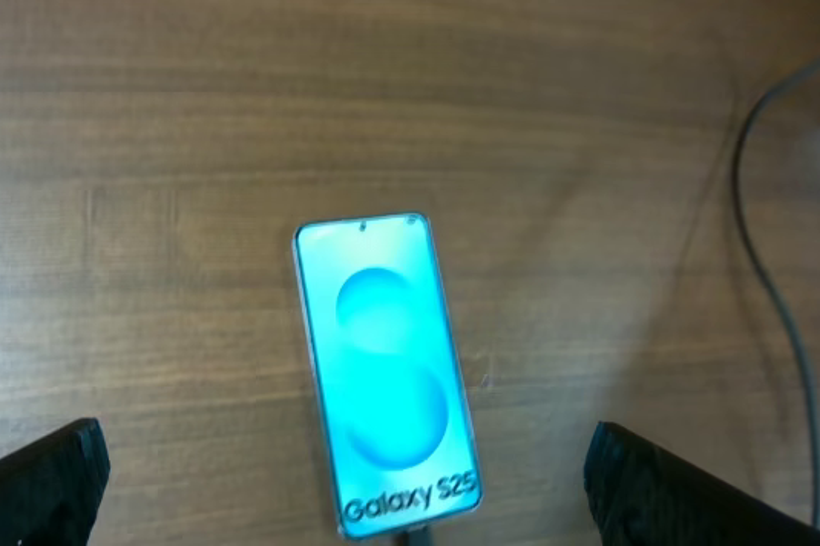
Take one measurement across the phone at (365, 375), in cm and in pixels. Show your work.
True size ≈ 6.9 cm
Edge pixels: (316, 384), (455, 361)
Size in the image = sqrt((455 - 316)^2 + (384 - 361)^2) = 141 px
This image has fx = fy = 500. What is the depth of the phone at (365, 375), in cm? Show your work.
Distance = focal length * true size / size in the image = 500 * 6.9 / 141 = 24.5 cm
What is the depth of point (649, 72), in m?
0.33
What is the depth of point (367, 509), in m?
0.22
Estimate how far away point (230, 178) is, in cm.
24.7
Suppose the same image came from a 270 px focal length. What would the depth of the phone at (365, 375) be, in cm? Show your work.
Distance = focal length * true size / size in the image = 270 * 6.9 / 141 = 13.2 cm
